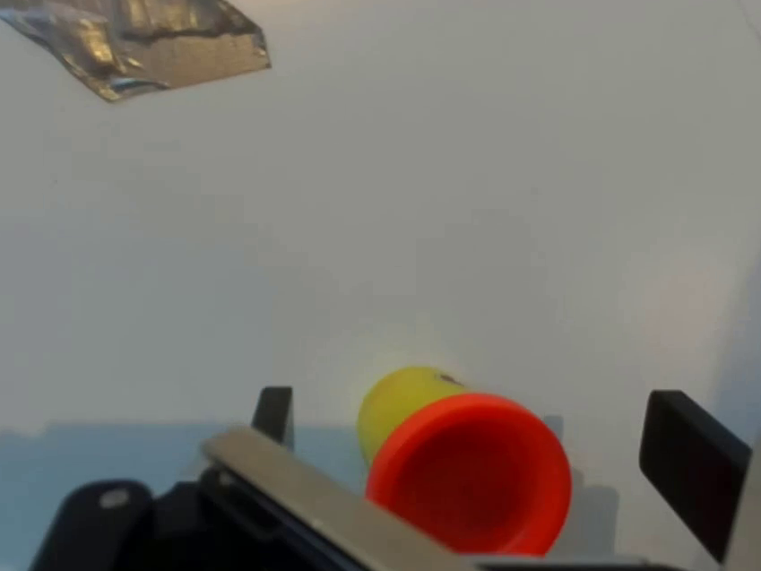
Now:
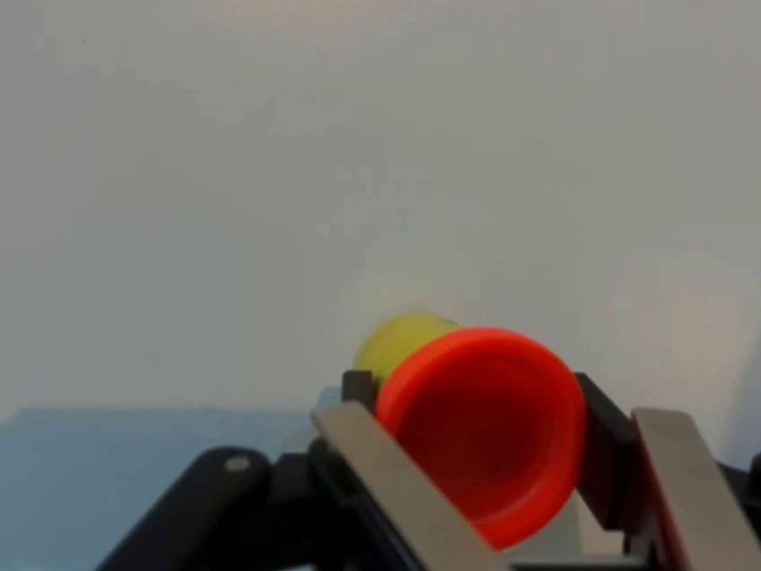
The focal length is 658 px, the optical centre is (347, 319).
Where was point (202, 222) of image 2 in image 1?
[184, 327]
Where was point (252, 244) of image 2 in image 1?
[233, 341]
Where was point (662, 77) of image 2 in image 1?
[598, 137]
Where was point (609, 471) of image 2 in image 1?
on the gripper
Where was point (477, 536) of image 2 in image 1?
on the gripper
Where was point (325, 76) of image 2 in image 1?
[282, 180]
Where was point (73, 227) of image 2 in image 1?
[65, 348]
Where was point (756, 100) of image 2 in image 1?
[690, 146]
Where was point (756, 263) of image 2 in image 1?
[711, 293]
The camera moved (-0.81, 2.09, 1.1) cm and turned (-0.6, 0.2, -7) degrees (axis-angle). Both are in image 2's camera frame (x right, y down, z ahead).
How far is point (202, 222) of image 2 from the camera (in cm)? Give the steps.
In image 1: (184, 327)
Lens distortion: small
Without the rotation = (184, 327) rotated by (0.6, -0.2, 7) degrees = (182, 300)
Shift in y = 300 − 222 = 78 px
Pixels from centre = 300 − 319 = -19 px
Depth = (focal length × move down − pixels from centre × move ahead) ÷ shift = (658 × 2.09 − (-19) × 1.1) ÷ 78 = (1375.22 − (-20.9)) ÷ 78 = 1396.12 ÷ 78 = 17.9 cm
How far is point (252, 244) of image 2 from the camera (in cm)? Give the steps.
In image 1: (233, 341)
Lens distortion: small
Without the rotation = (233, 341) rotated by (0.6, -0.2, 7) degrees = (229, 320)
Shift in y = 320 − 244 = 76 px
Pixels from centre = 320 − 319 = 1 px
Depth = (focal length × move down − pixels from centre × move ahead) ÷ shift = (658 × 2.09 − 1 × 1.1) ÷ 76 = (1375.22 − 1.1) ÷ 76 = 1374.12 ÷ 76 = 18.1 cm
